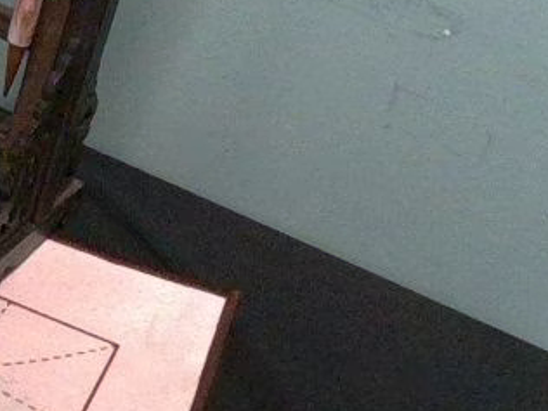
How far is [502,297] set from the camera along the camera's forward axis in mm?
452

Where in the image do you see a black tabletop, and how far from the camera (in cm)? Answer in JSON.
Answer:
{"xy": [340, 410], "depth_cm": 31.8}

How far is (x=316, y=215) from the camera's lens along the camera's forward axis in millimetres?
438

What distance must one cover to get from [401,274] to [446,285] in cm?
3.0

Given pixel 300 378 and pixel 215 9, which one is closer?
pixel 300 378

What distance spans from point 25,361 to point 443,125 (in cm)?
26.8

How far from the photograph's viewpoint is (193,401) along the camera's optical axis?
0.920ft

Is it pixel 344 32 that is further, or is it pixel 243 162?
pixel 243 162

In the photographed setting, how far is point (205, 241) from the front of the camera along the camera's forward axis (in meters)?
0.389

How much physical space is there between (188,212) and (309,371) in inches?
5.13

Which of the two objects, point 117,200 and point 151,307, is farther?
point 117,200

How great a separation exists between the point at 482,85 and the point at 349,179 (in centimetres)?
9.3

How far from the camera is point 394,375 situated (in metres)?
0.361

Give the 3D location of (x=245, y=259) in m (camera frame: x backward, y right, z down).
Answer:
(-0.392, -0.017, 0.031)

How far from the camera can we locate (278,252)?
0.414m

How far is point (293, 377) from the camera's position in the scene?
12.72 inches

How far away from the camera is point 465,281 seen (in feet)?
1.473

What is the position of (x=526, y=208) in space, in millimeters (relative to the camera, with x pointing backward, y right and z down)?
(-426, 153, 3)
